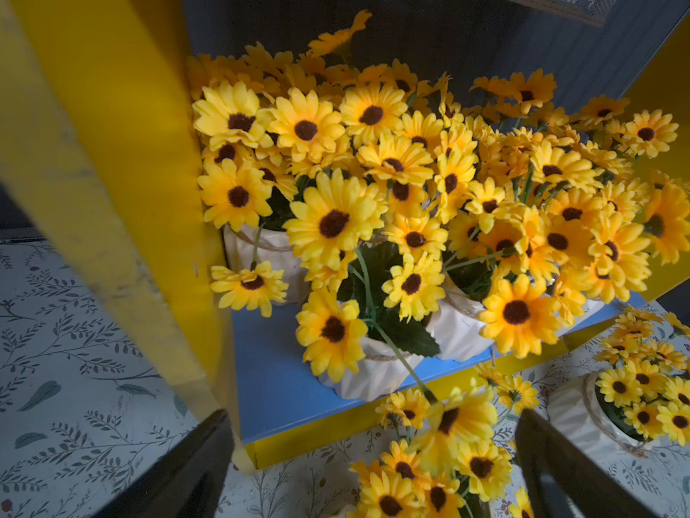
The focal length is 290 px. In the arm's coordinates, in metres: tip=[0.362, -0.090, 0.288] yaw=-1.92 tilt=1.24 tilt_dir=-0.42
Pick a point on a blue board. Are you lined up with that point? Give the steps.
Blue board: pixel (284, 400)
Going straight down, the gripper lands at: (314, 509)
Error right in the image ≈ -0.038 m
Error up in the image ≈ 0.048 m
Image right, in the arm's axes = (cos(yaw), sin(yaw)) = (cos(-1.92), sin(-1.92)) = (-0.342, -0.940)
Image up, in the arm's axes = (-sin(yaw), cos(yaw)) = (0.940, -0.342)
Move = error right · image right + error up · image up = -0.038 · (-0.342, -0.940) + 0.048 · (0.940, -0.342) = (0.058, 0.019) m
Goal = tip + move = (0.362, -0.090) + (0.058, 0.019) = (0.420, -0.071) m
Distance to move = √(0.058² + 0.019²) = 0.061 m
Lined up (within 0.02 m)? 0.061 ≥ 0.02, so no
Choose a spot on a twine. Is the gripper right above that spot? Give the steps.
Twine: pixel (635, 450)
Going straight down, the gripper lands at: (314, 509)
Error right in the image ≈ 0.349 m
Error up in the image ≈ 0.049 m
Image right, in the arm's axes = (cos(yaw), sin(yaw)) = (cos(-1.92), sin(-1.92)) = (-0.342, -0.940)
Image up, in the arm's axes = (-sin(yaw), cos(yaw)) = (0.940, -0.342)
Move = error right · image right + error up · image up = 0.349 · (-0.342, -0.940) + 0.049 · (0.940, -0.342) = (-0.073, -0.345) m
Goal = tip + move = (0.362, -0.090) + (-0.073, -0.345) = (0.289, -0.435) m
Distance to move = √((-0.073)² + (-0.345)²) = 0.353 m
Lined up (within 0.02 m)? 0.353 ≥ 0.02, so no
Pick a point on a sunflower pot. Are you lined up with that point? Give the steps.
Sunflower pot: pixel (578, 416)
Going straight down, the gripper lands at: (314, 509)
Error right in the image ≈ 0.312 m
Error up in the image ≈ 0.087 m
Image right, in the arm's axes = (cos(yaw), sin(yaw)) = (cos(-1.92), sin(-1.92)) = (-0.342, -0.940)
Image up, in the arm's axes = (-sin(yaw), cos(yaw)) = (0.940, -0.342)
Move = error right · image right + error up · image up = 0.312 · (-0.342, -0.940) + 0.087 · (0.940, -0.342) = (-0.025, -0.323) m
Goal = tip + move = (0.362, -0.090) + (-0.025, -0.323) = (0.337, -0.413) m
Distance to move = √((-0.025)² + (-0.323)²) = 0.324 m
Lined up (within 0.02 m)? 0.324 ≥ 0.02, so no
